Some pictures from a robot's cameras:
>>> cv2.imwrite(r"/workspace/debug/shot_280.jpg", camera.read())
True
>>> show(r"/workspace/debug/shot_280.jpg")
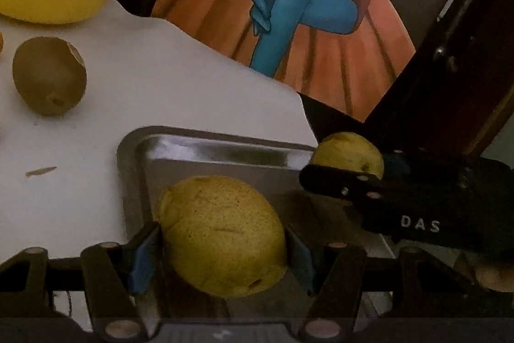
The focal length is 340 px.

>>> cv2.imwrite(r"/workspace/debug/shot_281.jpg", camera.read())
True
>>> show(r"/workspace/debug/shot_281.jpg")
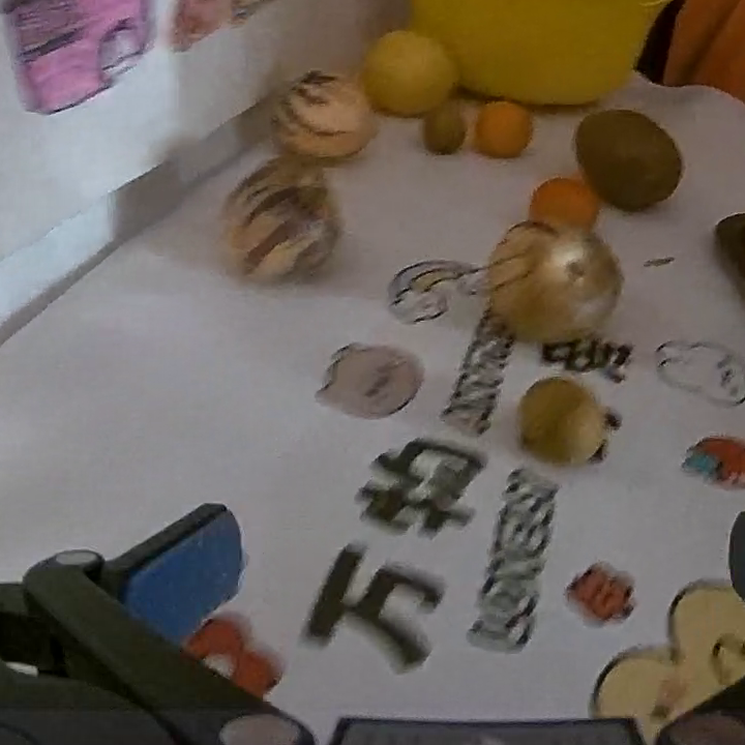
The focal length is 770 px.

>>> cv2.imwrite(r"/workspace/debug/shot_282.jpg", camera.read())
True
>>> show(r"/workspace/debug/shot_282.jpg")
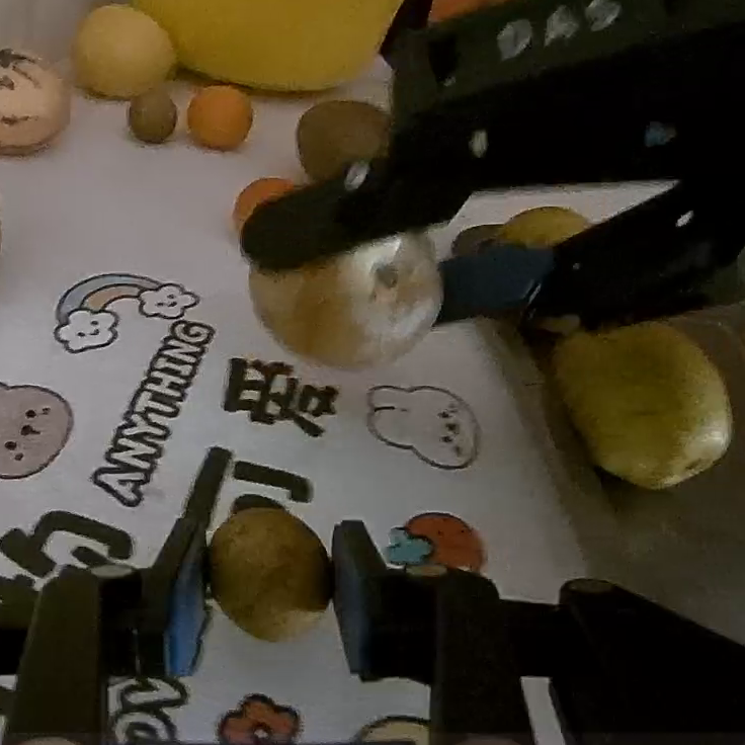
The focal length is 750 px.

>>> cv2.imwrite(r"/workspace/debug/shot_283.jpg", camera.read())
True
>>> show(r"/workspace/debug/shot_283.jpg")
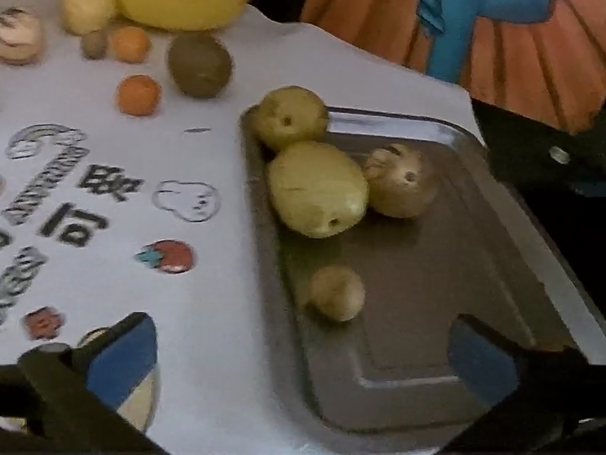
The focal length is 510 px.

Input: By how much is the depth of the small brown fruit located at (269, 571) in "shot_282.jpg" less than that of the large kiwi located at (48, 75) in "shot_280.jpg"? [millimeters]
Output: 73 millimeters
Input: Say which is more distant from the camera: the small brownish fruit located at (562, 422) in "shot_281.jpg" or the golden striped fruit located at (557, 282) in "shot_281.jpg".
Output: the golden striped fruit
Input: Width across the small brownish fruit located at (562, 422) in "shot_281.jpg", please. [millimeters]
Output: 32 millimeters
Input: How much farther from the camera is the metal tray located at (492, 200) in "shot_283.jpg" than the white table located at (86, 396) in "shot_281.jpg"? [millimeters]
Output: 147 millimeters
